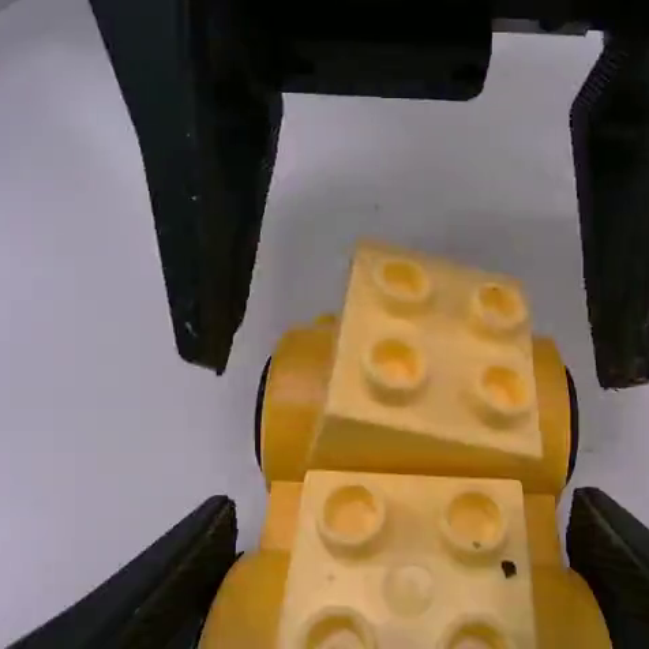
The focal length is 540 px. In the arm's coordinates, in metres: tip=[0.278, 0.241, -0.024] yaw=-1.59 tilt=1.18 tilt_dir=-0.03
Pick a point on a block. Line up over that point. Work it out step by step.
Block: pixel (406, 561)
Spot straight below the gripper: (407, 524)
Gap right in the picture: about -0.001 m
Gap up in the picture: about -0.013 m
Picture right, in the arm's axes = (cos(yaw), sin(yaw)) = (cos(-1.59), sin(-1.59)) = (-0.019, -1.000)
Picture up, in the arm's axes = (-sin(yaw), cos(yaw)) = (1.000, -0.019)
Move = gap right * picture right + gap up * picture up = -0.001 * (-0.019, -1.000) + (-0.013) * (1.000, -0.019) = (-0.013, 0.001) m
New position = tip + move = (0.278, 0.241) + (-0.013, 0.001) = (0.265, 0.242) m
Length of the move = sqrt((-0.013)^2 + 0.001^2) = 0.013 m
Lined up already (within 0.02 m)? 0.013 < 0.02, so yes
